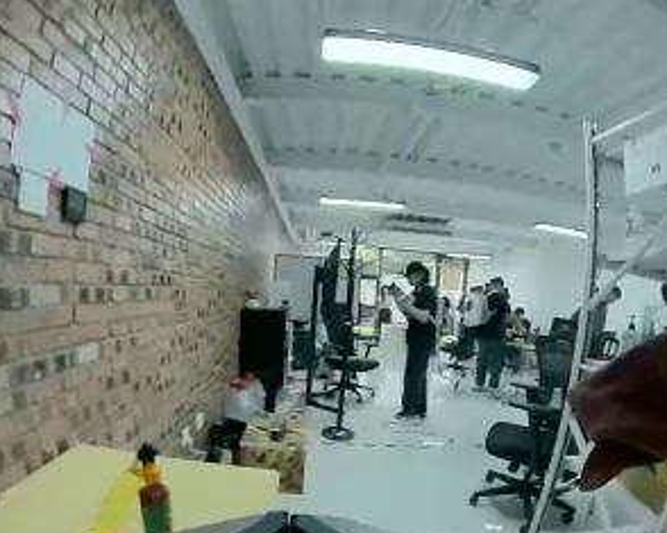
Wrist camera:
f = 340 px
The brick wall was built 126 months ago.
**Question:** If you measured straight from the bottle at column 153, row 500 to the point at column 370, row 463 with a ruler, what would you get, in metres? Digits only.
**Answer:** 2.12

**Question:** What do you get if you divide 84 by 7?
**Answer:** 12

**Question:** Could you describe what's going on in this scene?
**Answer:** This is a bright indoor workspace with a brick wall on the left and long ceiling lights overhead. Several people are standing or sitting further back, among black office chairs and other furniture. A yellow surface with a small bottle on it is in the foreground.

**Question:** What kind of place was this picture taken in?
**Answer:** An indoor office or workshop

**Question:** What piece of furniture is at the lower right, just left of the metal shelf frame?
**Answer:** A black office chair

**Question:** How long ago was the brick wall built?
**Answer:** 126 months ago

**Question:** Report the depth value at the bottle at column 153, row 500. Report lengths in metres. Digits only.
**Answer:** 0.42

